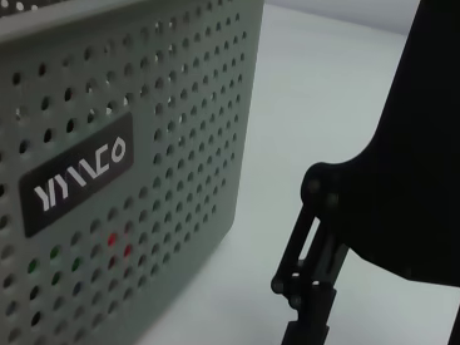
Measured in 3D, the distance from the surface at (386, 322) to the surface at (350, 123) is 245 millimeters.
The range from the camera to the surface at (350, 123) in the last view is 580 millimeters.
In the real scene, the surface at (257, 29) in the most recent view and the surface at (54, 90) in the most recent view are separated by 152 millimeters, point to point.
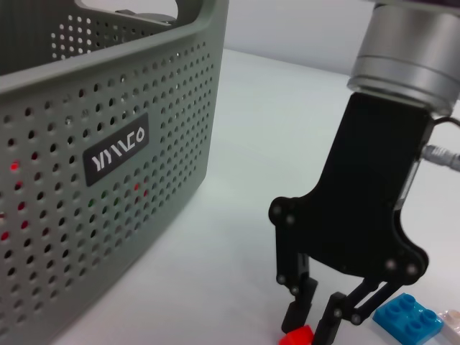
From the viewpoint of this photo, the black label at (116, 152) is 239 millimeters away.
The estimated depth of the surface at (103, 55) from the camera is 199 millimeters.
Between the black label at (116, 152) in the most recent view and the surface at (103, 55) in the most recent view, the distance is 58 millimeters.
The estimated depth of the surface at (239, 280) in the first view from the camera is 383 millimeters.
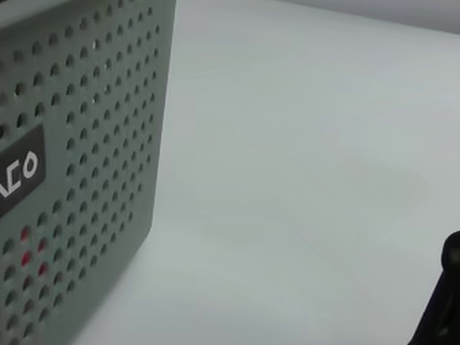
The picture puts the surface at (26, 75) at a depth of 247 millimeters.
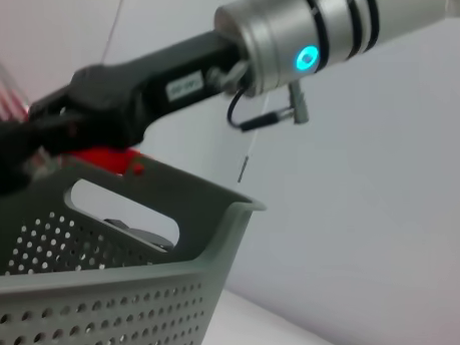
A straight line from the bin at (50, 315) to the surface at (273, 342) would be 554 millimeters long.
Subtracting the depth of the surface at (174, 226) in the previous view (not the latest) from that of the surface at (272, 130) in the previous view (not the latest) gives 121 millimeters.
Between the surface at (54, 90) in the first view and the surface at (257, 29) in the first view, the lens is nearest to the surface at (54, 90) in the first view.
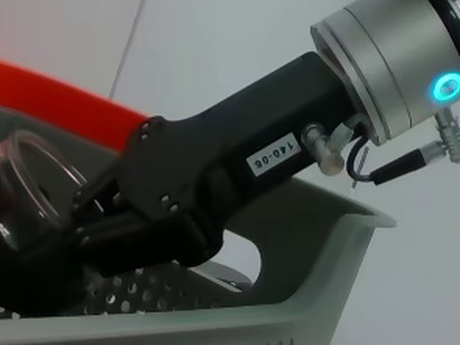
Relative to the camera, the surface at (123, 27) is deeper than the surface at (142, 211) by 201 millimeters.
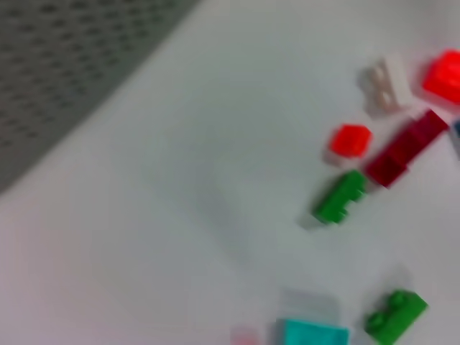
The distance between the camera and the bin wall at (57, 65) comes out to 179 millimeters.
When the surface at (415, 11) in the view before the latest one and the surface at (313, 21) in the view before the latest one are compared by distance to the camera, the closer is the surface at (415, 11) in the view before the latest one.
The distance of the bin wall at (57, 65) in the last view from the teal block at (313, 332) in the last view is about 178 millimeters.
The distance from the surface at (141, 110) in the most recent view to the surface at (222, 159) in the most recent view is 55 millimeters.
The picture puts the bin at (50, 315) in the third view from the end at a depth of 239 millimeters.
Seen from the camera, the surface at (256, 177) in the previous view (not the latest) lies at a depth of 396 millimeters.
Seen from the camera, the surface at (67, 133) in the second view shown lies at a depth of 200 millimeters.
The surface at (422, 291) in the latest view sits 240 millimeters from the camera.
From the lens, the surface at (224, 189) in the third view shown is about 480 millimeters away.
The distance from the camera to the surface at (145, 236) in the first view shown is 303 millimeters.
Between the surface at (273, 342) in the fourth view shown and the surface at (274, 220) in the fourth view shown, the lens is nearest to the surface at (273, 342) in the fourth view shown.
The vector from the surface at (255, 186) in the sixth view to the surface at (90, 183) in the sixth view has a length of 92 millimeters.
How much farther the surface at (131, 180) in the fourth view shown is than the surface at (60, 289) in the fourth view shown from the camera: 241 millimeters.
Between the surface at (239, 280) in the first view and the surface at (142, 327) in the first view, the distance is 73 millimeters.
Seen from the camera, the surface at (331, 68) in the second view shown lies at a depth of 806 millimeters.
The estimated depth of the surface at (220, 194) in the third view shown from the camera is 474 millimeters.
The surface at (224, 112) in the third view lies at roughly 581 millimeters from the camera.
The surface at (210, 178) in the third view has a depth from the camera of 490 millimeters.
